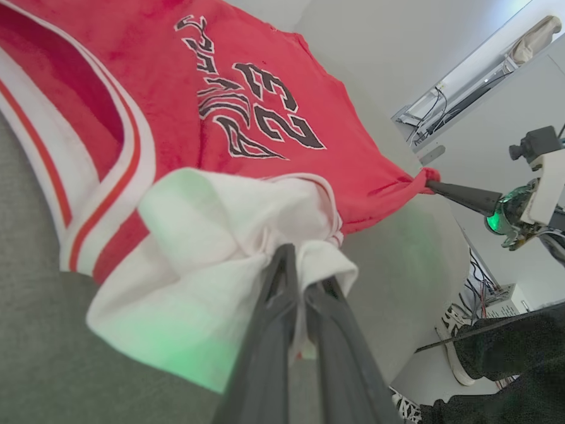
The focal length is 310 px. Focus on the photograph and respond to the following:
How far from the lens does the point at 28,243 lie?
136 millimetres

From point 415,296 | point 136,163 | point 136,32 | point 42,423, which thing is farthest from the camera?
point 415,296

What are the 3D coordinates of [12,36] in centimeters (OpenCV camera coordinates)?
(-14.7, -9.5, 16.6)

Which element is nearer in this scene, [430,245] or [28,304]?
[28,304]

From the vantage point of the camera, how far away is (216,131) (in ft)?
0.71

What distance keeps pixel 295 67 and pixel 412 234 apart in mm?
257

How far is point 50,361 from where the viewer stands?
0.12 meters

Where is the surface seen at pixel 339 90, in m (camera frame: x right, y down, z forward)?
(0.079, -0.170, 0.418)

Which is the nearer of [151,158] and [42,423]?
[42,423]

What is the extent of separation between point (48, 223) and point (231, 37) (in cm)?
25.1

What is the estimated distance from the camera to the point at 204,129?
0.21 metres

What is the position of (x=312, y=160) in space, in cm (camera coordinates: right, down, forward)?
(2.8, -4.7, 27.5)

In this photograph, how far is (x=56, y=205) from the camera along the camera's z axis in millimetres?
141

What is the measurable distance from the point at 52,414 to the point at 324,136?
0.28 m

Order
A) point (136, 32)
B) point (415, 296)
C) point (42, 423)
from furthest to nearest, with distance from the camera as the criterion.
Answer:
1. point (415, 296)
2. point (136, 32)
3. point (42, 423)

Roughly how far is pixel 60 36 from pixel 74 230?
0.12 m

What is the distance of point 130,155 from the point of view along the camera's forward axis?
156 millimetres

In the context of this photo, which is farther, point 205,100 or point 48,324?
point 205,100

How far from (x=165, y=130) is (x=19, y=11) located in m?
0.10

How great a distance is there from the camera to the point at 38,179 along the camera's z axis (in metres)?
0.14

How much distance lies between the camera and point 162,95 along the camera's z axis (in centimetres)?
20.8

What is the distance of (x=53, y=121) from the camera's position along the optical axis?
15.2 cm

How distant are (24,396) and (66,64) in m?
0.16
